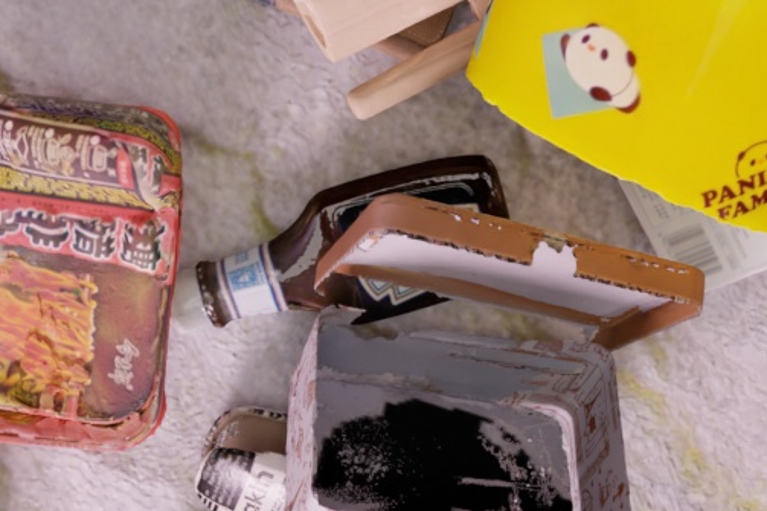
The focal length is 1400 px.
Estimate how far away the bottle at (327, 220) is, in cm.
78.5
